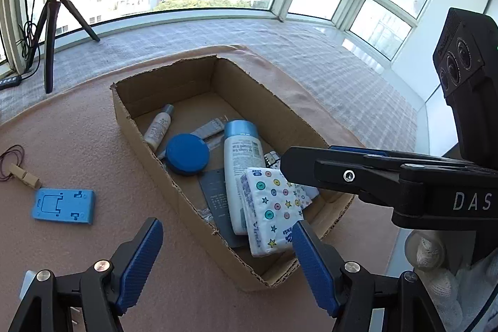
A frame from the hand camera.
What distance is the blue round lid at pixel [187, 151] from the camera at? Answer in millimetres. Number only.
242
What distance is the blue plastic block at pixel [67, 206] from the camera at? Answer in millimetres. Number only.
180
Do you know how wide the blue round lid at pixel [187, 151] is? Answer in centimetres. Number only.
4.8
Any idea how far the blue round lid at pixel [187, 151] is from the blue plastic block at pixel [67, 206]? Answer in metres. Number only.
0.146
